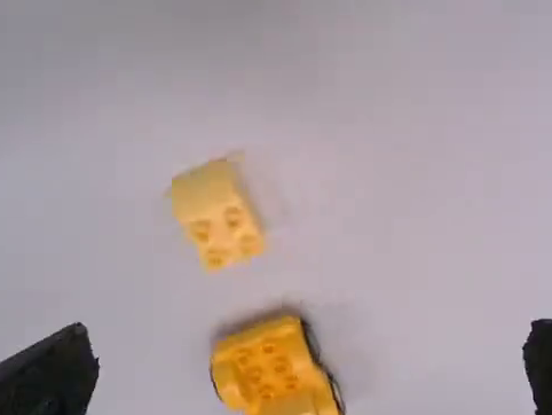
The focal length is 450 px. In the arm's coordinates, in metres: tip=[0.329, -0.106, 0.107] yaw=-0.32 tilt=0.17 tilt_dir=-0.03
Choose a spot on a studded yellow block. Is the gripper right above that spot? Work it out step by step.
Studded yellow block: pixel (218, 216)
Going straight down, the gripper lands at: (264, 144)
Offset right in the image: about -0.023 m
Offset up in the image: about -0.026 m
Image right, in the arm's axes = (cos(yaw), sin(yaw)) = (cos(-0.32), sin(-0.32)) = (0.949, -0.315)
Image up, in the arm's axes = (-sin(yaw), cos(yaw)) = (0.315, 0.949)
Move = offset right * image right + offset up * image up = -0.023 * (0.949, -0.315) + (-0.026) * (0.315, 0.949) = (-0.030, -0.017) m
New position = tip + move = (0.329, -0.106) + (-0.030, -0.017) = (0.299, -0.123) m
Distance to move = sqrt((-0.030)^2 + (-0.017)^2) = 0.034 m
Lined up (within 0.02 m)? 0.034 >= 0.02, so no
